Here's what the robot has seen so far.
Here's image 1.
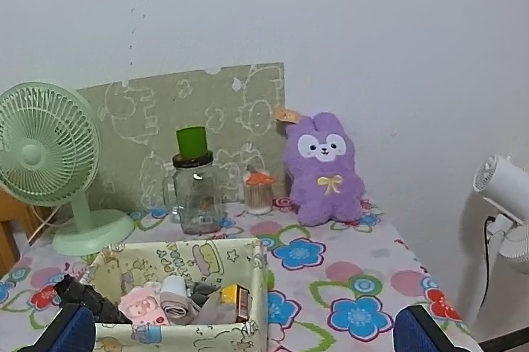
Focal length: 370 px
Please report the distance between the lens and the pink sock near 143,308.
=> about 38.2 cm
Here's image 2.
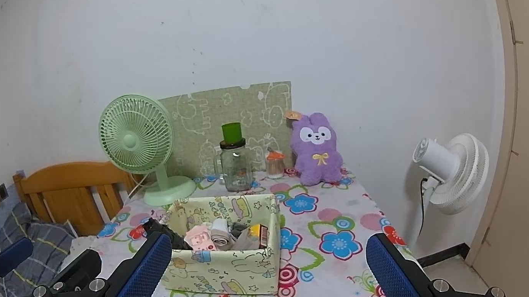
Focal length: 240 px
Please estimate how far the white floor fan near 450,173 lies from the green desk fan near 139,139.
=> about 91.7 cm
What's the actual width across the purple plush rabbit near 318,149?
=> about 13.2 cm
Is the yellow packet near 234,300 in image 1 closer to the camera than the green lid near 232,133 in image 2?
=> yep
